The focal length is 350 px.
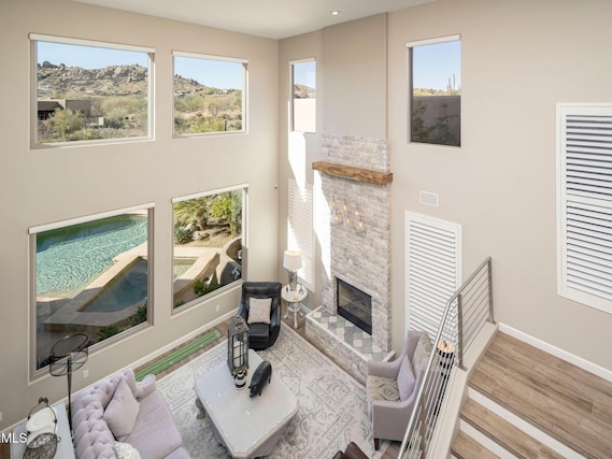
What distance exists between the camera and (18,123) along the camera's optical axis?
497 centimetres

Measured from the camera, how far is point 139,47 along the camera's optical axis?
6134 millimetres

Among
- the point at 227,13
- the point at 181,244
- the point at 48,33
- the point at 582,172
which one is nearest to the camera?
the point at 582,172

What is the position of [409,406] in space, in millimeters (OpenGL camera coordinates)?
(1428, -2464, -4922)

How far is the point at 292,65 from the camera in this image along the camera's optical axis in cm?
826

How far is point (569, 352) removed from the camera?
14.8ft

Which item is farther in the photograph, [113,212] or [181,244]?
[181,244]

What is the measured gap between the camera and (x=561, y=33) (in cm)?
425

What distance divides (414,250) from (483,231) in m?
1.23

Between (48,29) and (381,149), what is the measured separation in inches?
220

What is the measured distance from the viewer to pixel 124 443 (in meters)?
4.30

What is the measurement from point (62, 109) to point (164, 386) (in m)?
5.11

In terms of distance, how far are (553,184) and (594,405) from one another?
252 cm

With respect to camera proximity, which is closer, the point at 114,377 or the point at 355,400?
the point at 114,377

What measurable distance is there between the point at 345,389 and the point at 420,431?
2772 mm

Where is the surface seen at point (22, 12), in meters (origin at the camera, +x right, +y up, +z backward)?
(-4.04, 3.09, -4.84)

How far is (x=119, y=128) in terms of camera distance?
6.20m

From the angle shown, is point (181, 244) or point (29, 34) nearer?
point (29, 34)

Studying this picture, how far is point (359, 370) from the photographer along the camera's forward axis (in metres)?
6.68

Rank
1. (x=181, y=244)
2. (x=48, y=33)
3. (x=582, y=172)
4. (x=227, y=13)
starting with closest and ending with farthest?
(x=582, y=172), (x=48, y=33), (x=227, y=13), (x=181, y=244)

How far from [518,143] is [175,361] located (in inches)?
278

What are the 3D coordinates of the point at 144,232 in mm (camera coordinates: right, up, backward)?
(-3162, -63, -6749)

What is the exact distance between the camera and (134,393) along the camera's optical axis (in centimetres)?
531
